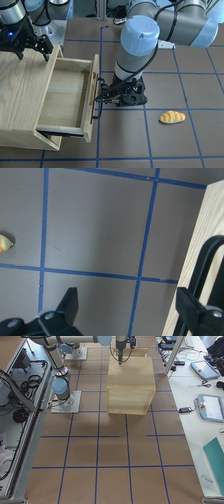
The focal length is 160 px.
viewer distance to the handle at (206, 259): 162 mm
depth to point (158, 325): 445 mm
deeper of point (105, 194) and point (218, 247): point (105, 194)
